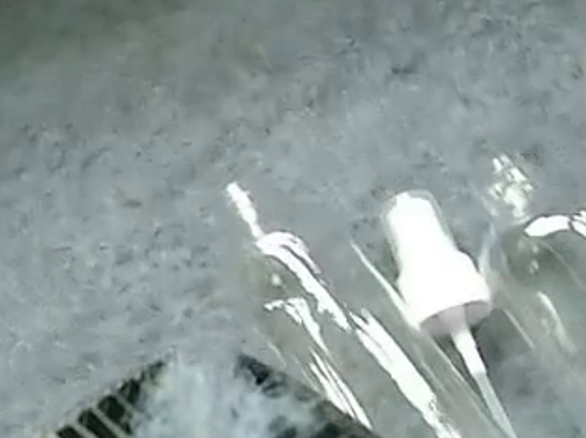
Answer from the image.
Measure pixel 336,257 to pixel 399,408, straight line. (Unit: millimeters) Around 52 millimeters
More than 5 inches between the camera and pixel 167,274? Yes
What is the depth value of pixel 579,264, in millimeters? Around 255 millimeters
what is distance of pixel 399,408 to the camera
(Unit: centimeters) Around 24.8 centimeters
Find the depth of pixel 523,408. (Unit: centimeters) Around 24.1 centimeters
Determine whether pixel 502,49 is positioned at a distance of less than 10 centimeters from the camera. No
